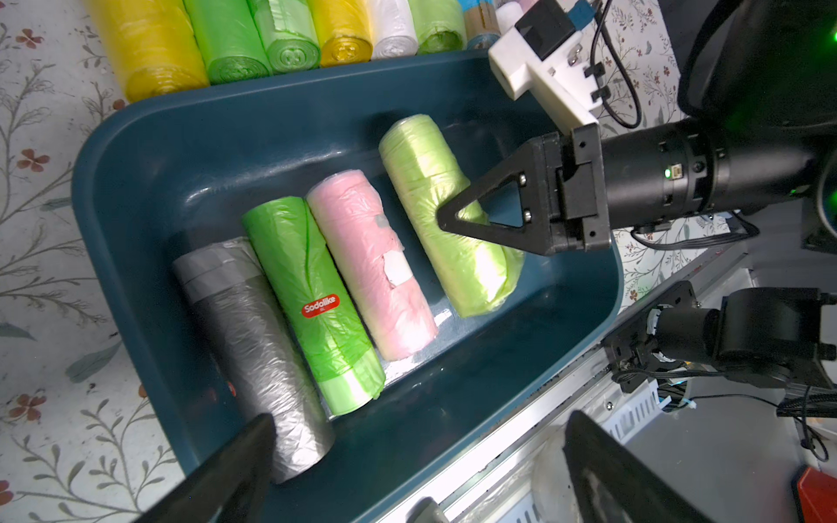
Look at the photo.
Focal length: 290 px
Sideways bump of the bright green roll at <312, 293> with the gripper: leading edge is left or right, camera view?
left

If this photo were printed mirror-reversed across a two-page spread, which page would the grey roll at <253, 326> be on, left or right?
right

